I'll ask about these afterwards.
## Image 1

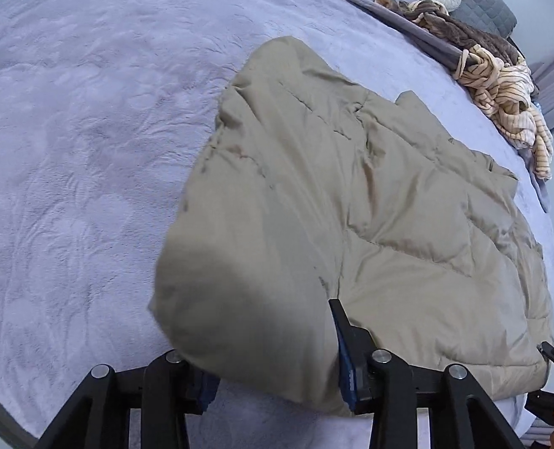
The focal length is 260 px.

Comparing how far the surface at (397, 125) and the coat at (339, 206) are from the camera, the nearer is the coat at (339, 206).
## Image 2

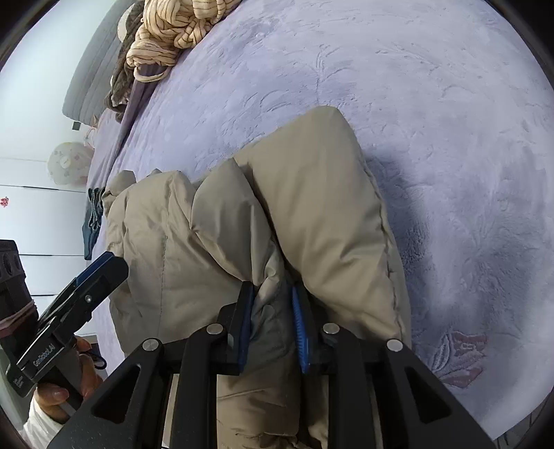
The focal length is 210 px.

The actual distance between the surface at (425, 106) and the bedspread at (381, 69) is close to 5.4 centimetres.
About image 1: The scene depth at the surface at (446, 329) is 14.5 centimetres.
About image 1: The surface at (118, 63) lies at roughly 19.7 centimetres from the camera.
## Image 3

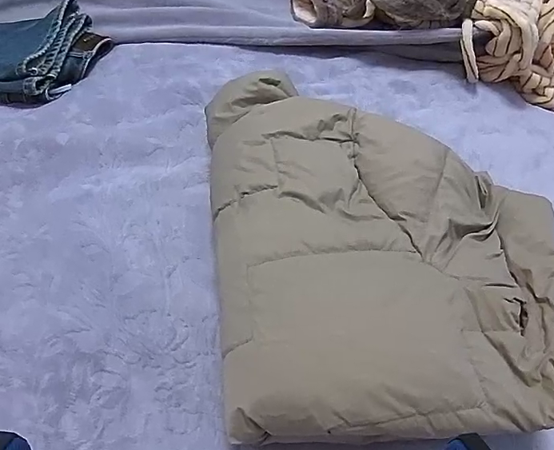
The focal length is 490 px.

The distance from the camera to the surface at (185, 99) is 62.4 centimetres.
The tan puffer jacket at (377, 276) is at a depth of 33.8 centimetres.
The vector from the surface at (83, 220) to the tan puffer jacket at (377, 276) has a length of 29.1 centimetres.
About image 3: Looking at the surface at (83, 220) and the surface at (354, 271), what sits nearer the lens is the surface at (354, 271).
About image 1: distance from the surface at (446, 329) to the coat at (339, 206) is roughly 11.8 centimetres
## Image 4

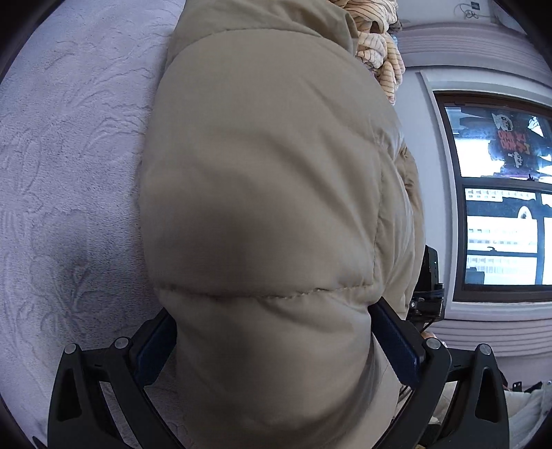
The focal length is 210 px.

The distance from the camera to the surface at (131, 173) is 9.3 centimetres.
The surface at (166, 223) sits 7.3 centimetres from the camera.
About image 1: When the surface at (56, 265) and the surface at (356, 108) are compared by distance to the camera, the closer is the surface at (56, 265).
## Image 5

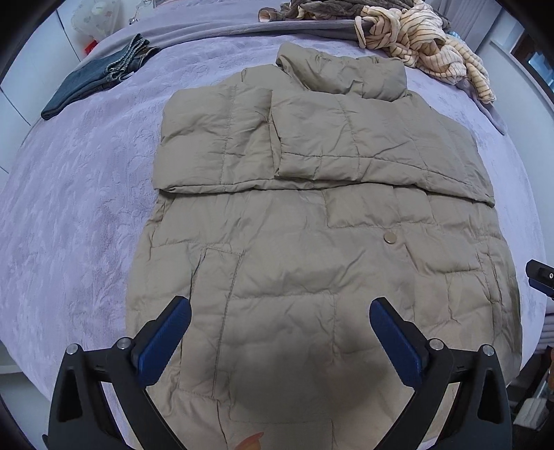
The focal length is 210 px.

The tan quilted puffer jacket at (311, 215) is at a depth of 21.2 centimetres.
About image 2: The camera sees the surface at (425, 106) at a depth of 10.6 centimetres.
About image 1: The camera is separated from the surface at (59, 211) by 13.8 centimetres.
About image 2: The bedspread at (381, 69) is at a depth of 12.2 centimetres.
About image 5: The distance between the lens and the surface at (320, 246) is 19.5 centimetres.
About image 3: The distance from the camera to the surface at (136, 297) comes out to 42.0 centimetres.
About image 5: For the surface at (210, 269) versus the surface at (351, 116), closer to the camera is the surface at (210, 269).
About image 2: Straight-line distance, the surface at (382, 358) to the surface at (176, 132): 38.4 centimetres.
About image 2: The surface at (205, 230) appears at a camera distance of 10.3 centimetres.
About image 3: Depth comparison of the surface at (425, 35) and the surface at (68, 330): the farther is the surface at (425, 35).
